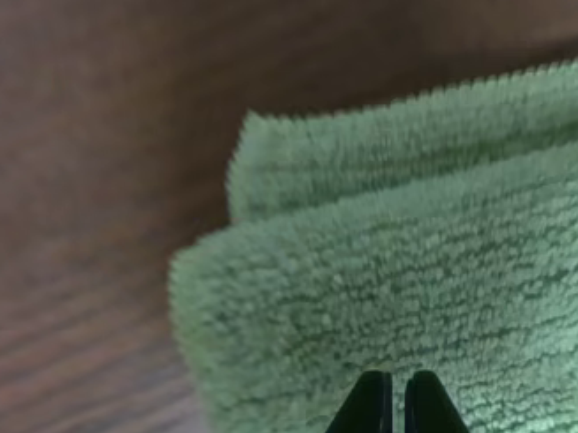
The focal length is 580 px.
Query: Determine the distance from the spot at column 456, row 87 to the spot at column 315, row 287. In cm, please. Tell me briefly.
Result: About 5.4cm apart.
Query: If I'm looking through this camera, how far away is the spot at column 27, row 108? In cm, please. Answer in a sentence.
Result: The camera is 13.8cm from the spot at column 27, row 108.
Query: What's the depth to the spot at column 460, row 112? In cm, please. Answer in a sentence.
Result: The spot at column 460, row 112 sits about 12.2cm away.
